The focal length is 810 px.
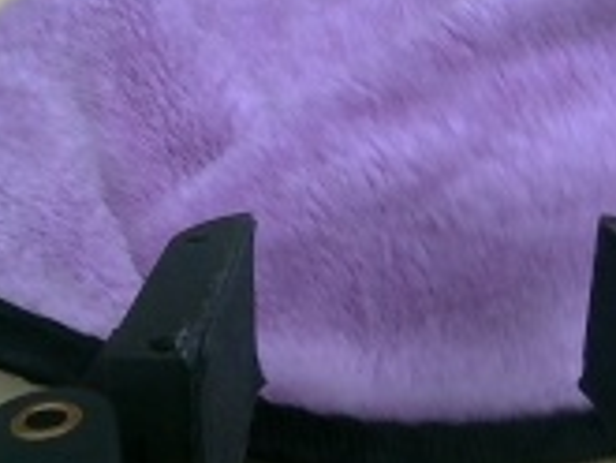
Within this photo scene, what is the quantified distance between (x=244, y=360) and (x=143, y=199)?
2.36 inches

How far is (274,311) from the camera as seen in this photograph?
0.430ft

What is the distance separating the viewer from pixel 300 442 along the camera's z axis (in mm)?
123

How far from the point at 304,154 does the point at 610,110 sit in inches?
2.33

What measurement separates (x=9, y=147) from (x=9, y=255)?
0.019 m

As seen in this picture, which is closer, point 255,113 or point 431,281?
point 431,281

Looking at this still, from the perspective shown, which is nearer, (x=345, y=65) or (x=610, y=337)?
(x=610, y=337)

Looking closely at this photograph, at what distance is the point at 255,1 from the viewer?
0.178m

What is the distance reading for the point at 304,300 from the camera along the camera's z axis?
13.1 cm

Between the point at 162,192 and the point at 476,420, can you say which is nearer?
the point at 476,420

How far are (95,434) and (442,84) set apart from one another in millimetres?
108

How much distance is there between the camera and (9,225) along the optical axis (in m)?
0.129

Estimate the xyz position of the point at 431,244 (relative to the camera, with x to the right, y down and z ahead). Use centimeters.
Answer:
(2.0, 0.2, 13.3)

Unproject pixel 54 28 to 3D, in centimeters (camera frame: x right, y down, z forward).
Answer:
(-4.9, -4.0, 16.1)

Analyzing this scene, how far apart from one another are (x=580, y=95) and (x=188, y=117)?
2.97 inches

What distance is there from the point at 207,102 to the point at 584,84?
74 millimetres

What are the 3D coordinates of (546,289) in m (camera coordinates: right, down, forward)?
(0.040, 0.010, 0.133)

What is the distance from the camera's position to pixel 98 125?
0.492 feet

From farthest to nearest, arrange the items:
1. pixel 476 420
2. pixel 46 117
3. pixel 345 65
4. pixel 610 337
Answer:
pixel 345 65, pixel 46 117, pixel 476 420, pixel 610 337

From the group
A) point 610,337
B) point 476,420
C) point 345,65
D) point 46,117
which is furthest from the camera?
point 345,65

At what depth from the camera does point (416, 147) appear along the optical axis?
0.143 metres

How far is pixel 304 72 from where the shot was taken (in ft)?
0.544

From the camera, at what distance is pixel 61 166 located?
13.9 cm
